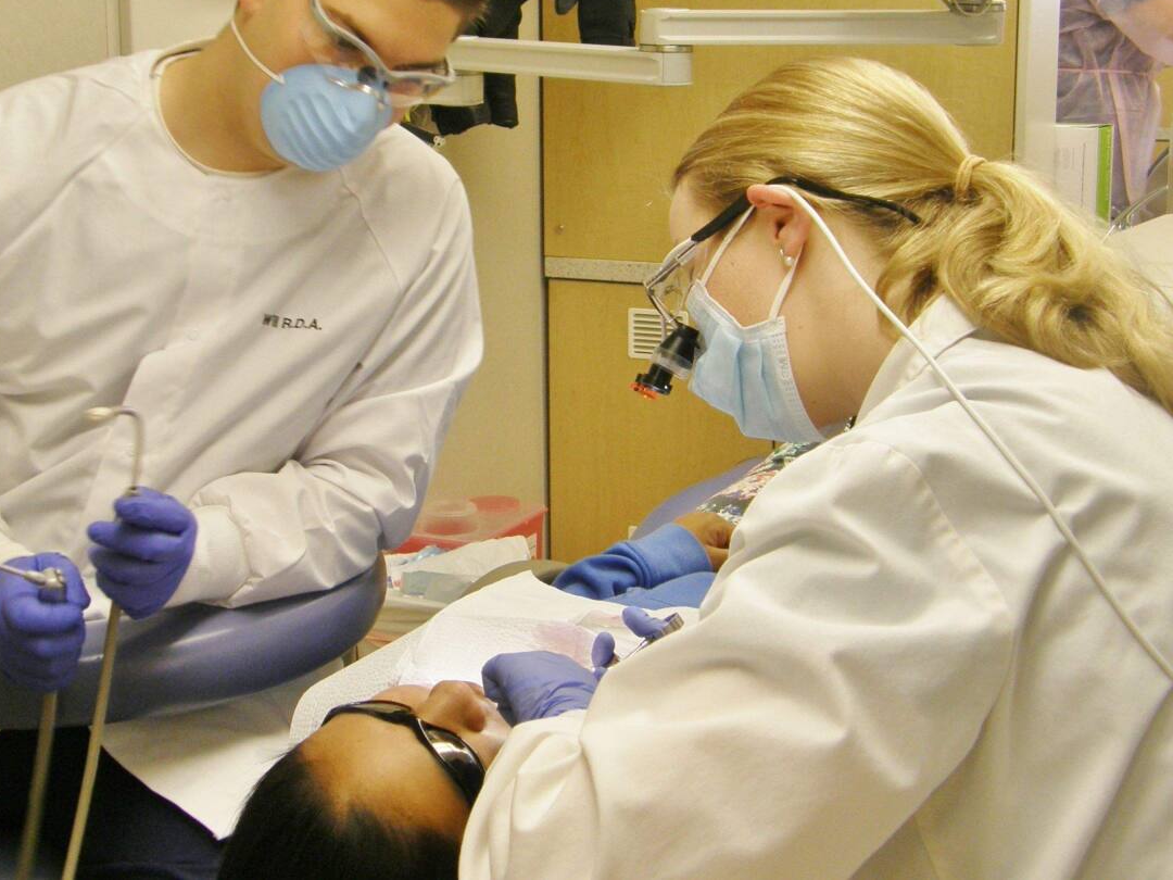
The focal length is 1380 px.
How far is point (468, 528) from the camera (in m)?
3.385
